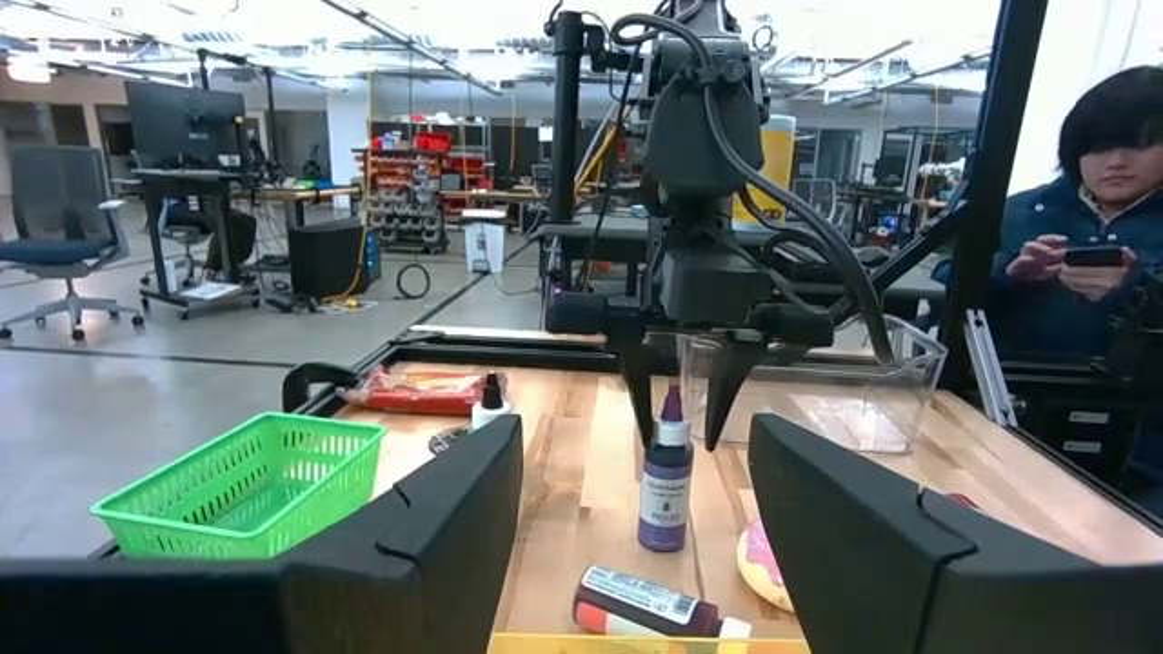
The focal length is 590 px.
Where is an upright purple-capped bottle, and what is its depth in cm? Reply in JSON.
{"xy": [664, 489], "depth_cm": 39.9}
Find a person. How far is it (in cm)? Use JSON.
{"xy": [1091, 200], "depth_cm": 99.1}
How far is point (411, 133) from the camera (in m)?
4.985
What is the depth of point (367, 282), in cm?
477.1
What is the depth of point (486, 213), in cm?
535.9
